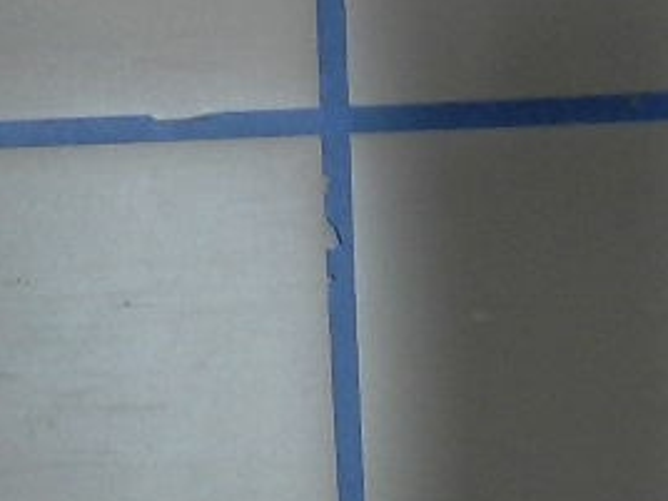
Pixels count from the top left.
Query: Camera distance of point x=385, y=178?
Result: Approx. 40.6 centimeters
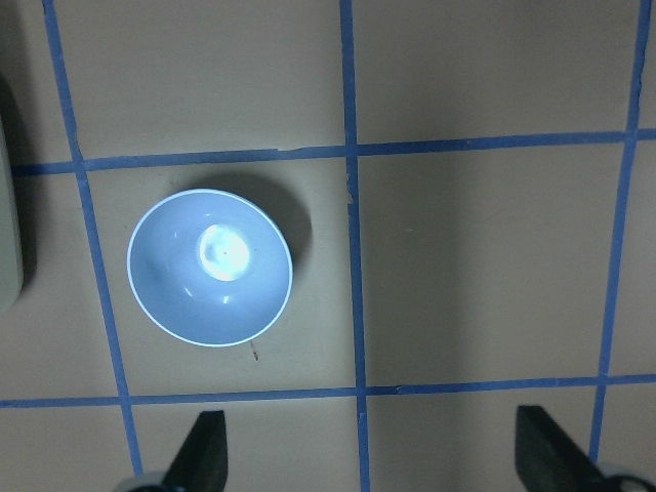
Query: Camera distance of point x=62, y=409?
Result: Approx. 49.0 centimeters
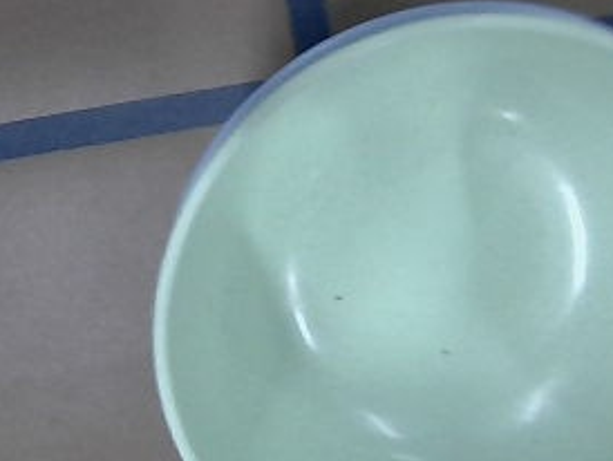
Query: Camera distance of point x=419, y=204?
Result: Approx. 28.2 centimeters
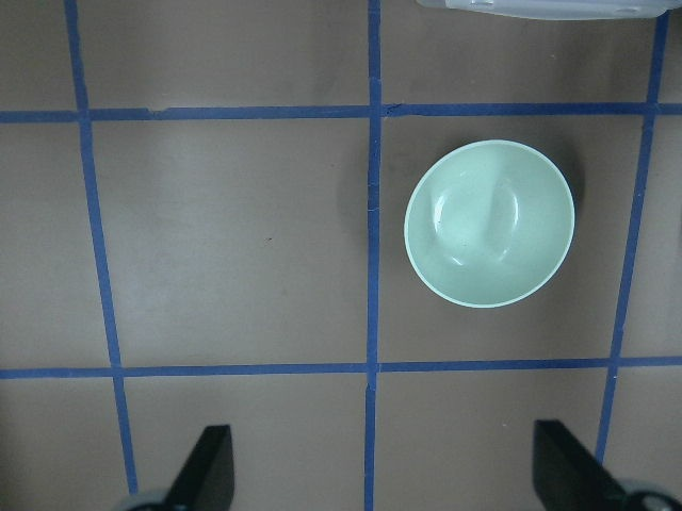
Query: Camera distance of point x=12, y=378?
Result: Approx. 47.9 centimeters
